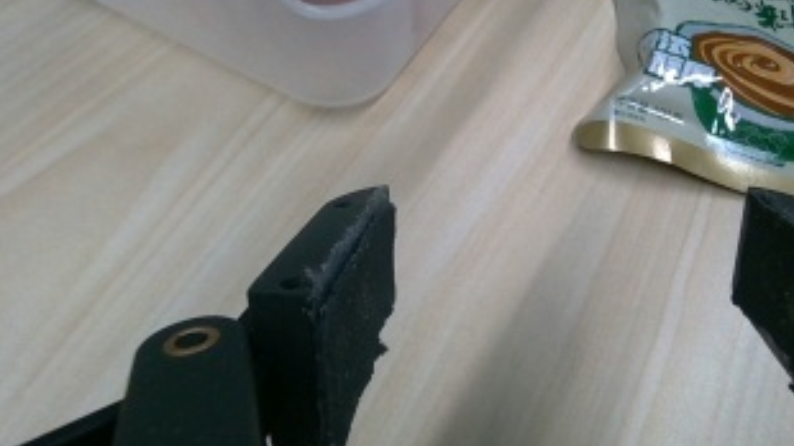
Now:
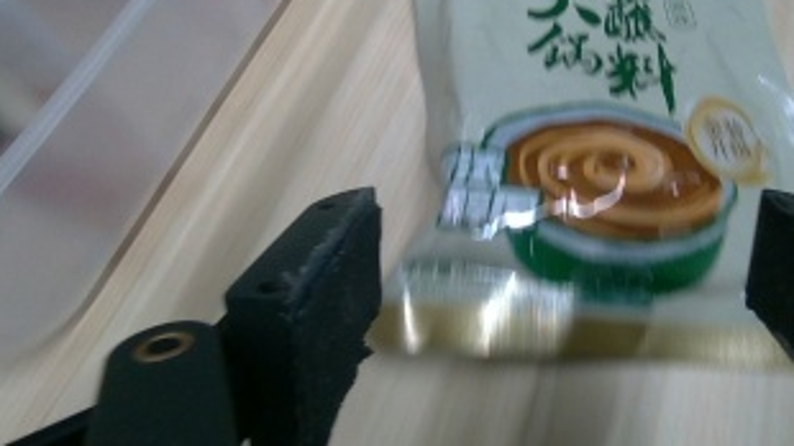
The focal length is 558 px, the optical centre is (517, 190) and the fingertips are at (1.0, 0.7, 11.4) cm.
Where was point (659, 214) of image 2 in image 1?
out of view
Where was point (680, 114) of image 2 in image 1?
out of view
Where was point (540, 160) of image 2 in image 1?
[713, 50]
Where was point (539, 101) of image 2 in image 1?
[709, 18]
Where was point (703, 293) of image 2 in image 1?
out of view
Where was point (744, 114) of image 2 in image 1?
out of view
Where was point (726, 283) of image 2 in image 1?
out of view
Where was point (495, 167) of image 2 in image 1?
[685, 46]
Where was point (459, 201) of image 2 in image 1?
[662, 59]
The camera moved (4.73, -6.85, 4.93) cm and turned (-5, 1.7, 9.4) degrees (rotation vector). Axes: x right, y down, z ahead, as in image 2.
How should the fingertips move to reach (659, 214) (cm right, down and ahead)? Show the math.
Same point in image 1: out of view, so can't triangulate
Depth by eye ~ 14.3 cm
Right of the camera = (x - centre x) * depth / focal length = (659 - 517) * 14.3 / 558 = 3.6 cm
Down from the camera = (y - centre y) * depth / focal length = (214 - 190) * 14.3 / 558 = 0.6 cm
From the fingertips = (right, down, depth) - fingertips = (3.6, 0.6, 14.3) - (1.0, 0.7, 11.4) = (2.6, -0.1, 2.9) cm
Would the fingertips close on that exact spot? no
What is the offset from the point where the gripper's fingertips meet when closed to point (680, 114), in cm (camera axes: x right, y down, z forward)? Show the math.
Same point in image 1: out of view, so can't triangulate
Depth by eye ~ 16.1 cm
Right of the camera = (x - centre x) * depth / focal length = (680 - 517) * 16.1 / 558 = 4.7 cm
Down from the camera = (y - centre y) * depth / focal length = (114 - 190) * 16.1 / 558 = -2.2 cm
From the fingertips = (right, down, depth) - fingertips = (4.7, -2.2, 16.1) - (1.0, 0.7, 11.4) = (3.7, -2.9, 4.7) cm
Would the fingertips close on that exact spot? no
